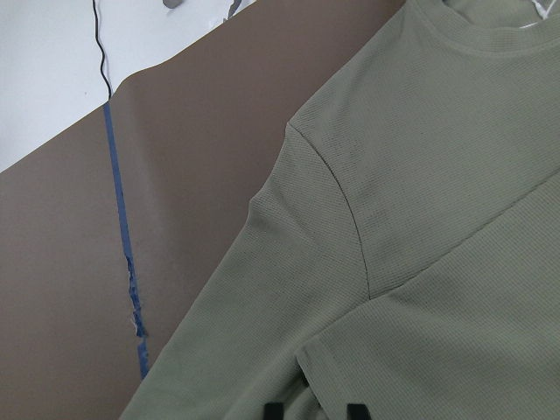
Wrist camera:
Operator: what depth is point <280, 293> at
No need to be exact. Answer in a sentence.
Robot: Point <280, 293> sits 33 cm from the camera.
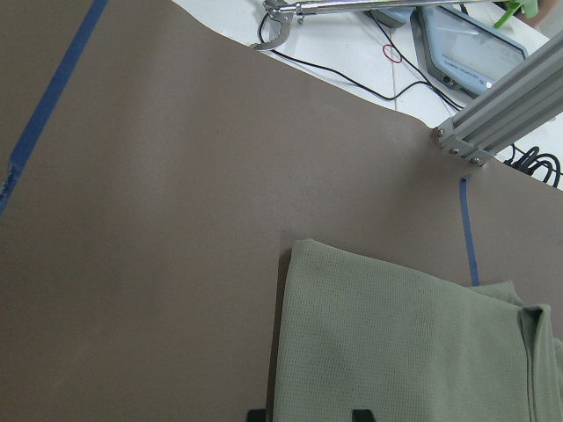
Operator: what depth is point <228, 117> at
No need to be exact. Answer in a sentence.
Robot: Point <228, 117> sits 35 cm from the camera.
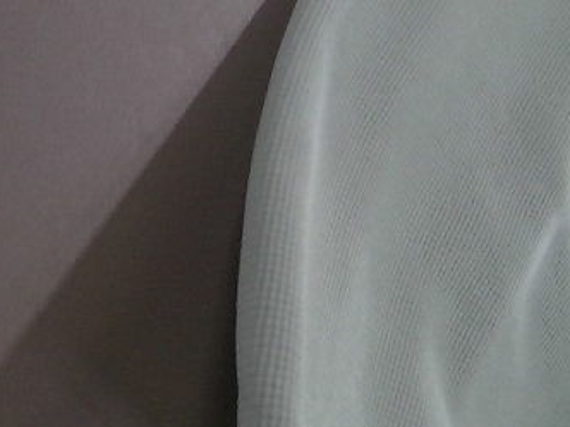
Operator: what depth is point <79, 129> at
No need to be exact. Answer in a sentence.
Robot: Point <79, 129> sits 22 cm from the camera.
